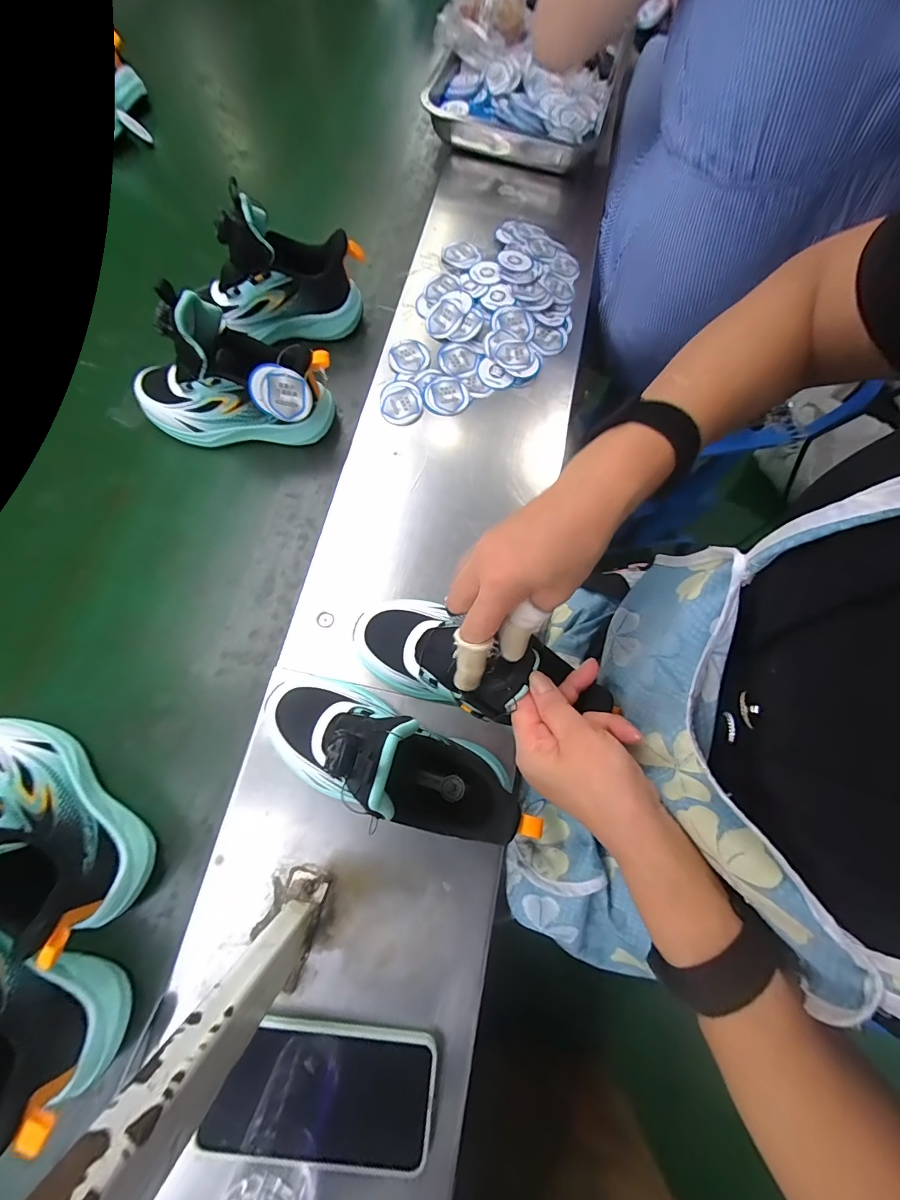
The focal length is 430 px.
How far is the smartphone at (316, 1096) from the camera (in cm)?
31.2
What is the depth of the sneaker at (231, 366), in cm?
44.6
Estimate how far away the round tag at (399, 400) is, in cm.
49.5
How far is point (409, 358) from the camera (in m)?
0.509
